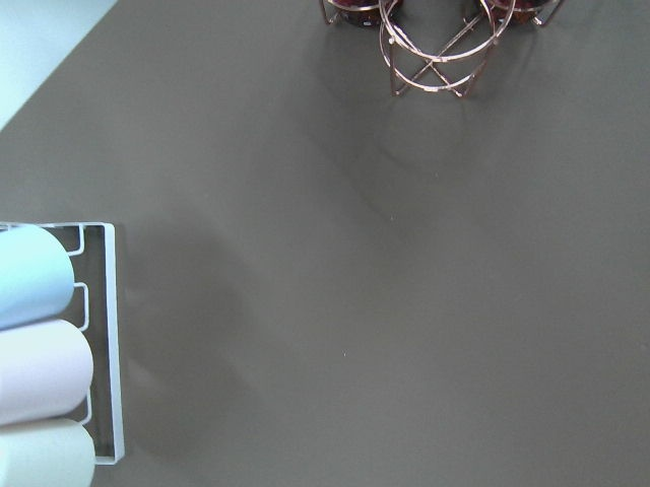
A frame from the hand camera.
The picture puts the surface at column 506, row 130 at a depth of 0.395 m.
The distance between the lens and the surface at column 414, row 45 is 0.401 m.
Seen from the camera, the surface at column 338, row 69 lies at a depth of 0.409 m.
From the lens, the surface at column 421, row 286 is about 0.405 m away.
